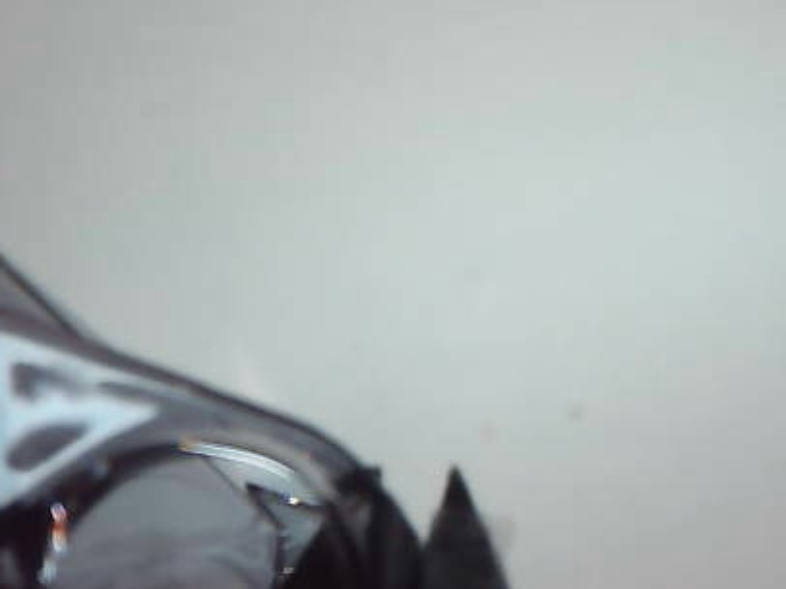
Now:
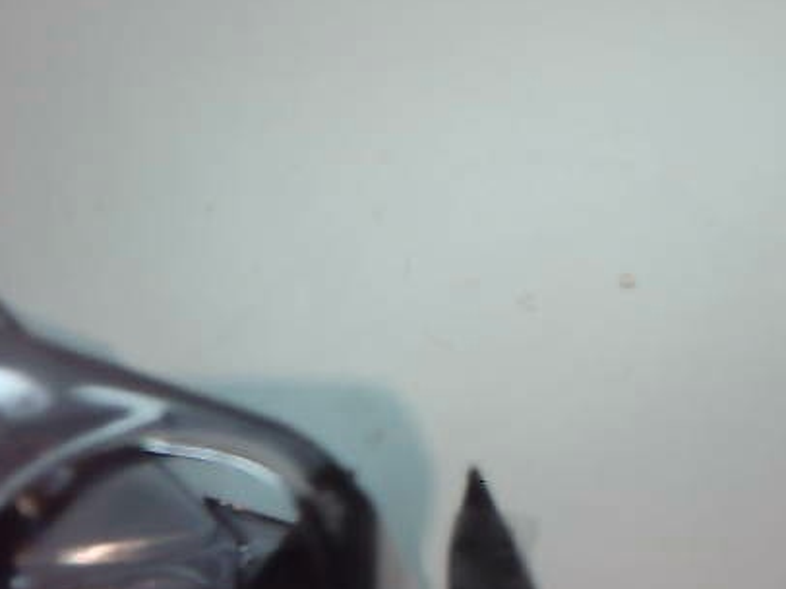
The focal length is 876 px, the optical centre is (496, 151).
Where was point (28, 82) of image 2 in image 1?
[35, 232]
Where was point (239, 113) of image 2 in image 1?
[223, 261]
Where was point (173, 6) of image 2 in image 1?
[167, 163]
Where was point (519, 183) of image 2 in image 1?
[469, 326]
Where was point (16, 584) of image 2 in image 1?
out of view
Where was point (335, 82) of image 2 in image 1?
[309, 233]
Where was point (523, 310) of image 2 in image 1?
[469, 444]
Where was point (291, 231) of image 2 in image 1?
[267, 371]
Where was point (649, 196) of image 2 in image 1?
[580, 339]
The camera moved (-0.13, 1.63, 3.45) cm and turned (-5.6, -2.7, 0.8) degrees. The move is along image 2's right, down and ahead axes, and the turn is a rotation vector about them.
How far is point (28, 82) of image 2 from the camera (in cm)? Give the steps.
Match in image 1: (35, 232)
Lens distortion: small
Corrected for the turn = (35, 232) rotated by (5.6, 2.7, -0.8) degrees = (89, 151)
Disparity in y = 151 - 82 = 69 px
Pixels from centre = 151 - 151 = 0 px
Depth = (focal length * move down - pixels from centre * move ahead) / disparity = (876 * 1.63 - 0 * 3.45) / 69 = (1427.88 - 0) / 69 = 1427.88 / 69 = 20.7 cm
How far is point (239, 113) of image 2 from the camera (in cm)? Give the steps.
Match in image 1: (223, 261)
Lens distortion: small
Corrected for the turn = (223, 261) rotated by (5.6, 2.7, -0.8) degrees = (270, 177)
Disparity in y = 177 - 113 = 64 px
Pixels from centre = 177 - 151 = 26 px
Depth = (focal length * move down - pixels from centre * move ahead) / disparity = (876 * 1.63 - 26 * 3.45) / 64 = (1427.88 - 89.7) / 64 = 1338.18 / 64 = 20.9 cm
